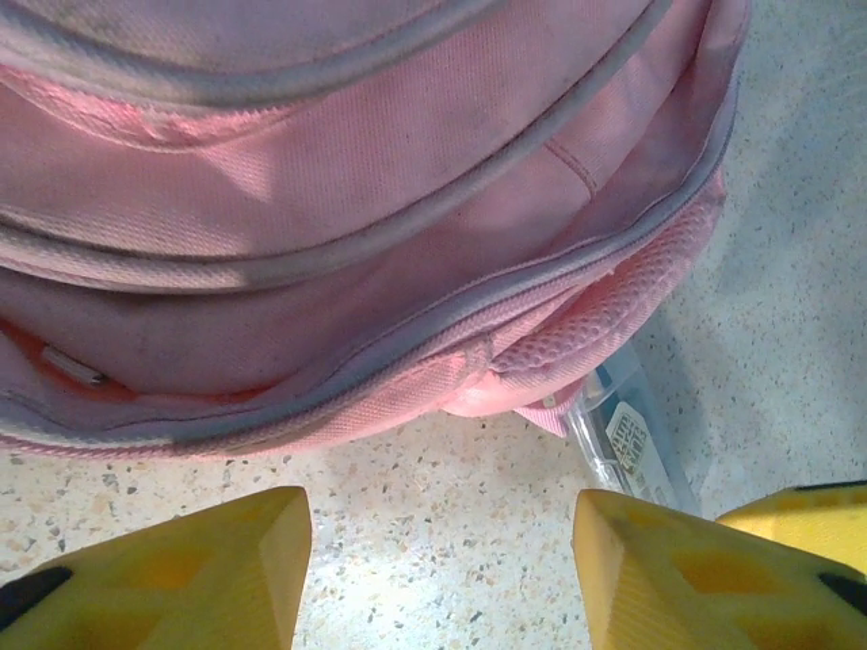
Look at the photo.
distance, fingertips to the bag located at (x=340, y=203) (cm) ... 6.2
